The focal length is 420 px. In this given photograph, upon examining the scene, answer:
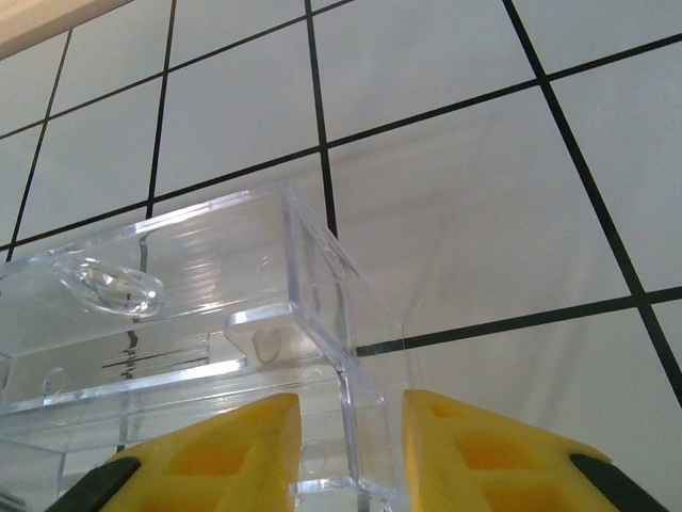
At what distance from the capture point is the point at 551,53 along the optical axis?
0.592ft

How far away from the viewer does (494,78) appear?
185 millimetres

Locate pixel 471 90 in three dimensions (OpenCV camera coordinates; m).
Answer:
(0.058, -0.076, 0.187)

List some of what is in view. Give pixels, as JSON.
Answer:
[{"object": "clear tray", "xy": [204, 251]}]

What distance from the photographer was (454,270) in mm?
157

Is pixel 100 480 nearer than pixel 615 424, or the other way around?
pixel 100 480

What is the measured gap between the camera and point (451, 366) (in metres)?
0.143

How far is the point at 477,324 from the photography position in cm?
14.6

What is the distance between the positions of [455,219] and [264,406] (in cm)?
11.1

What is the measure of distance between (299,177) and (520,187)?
0.096 metres

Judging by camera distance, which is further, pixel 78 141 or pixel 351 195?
pixel 78 141

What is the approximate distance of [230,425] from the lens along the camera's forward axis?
7.5cm

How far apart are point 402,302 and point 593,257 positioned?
67 mm

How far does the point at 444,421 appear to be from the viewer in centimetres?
7.4

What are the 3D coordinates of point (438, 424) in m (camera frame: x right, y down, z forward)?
(0.017, 0.029, 0.074)

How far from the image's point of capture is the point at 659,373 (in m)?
0.124

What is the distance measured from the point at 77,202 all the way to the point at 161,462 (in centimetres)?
23.0

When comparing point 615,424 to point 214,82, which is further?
point 214,82
